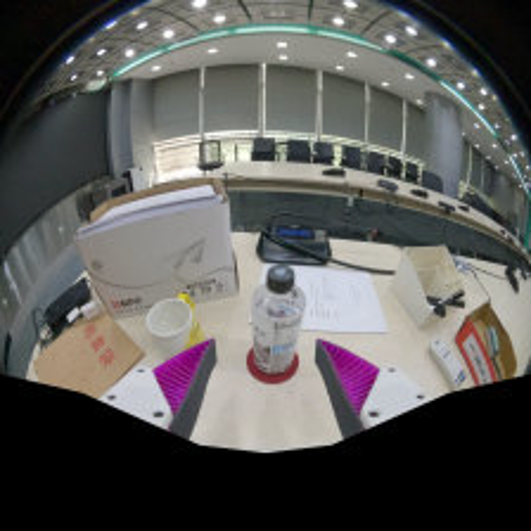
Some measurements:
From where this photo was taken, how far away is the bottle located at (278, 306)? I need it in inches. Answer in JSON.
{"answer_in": 9}
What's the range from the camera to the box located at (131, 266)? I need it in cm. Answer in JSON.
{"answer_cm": 32}
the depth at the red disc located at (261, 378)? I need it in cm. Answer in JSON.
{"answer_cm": 30}
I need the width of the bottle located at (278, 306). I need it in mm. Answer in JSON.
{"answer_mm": 59}
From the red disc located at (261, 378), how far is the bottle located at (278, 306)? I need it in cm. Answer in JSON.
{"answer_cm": 16}
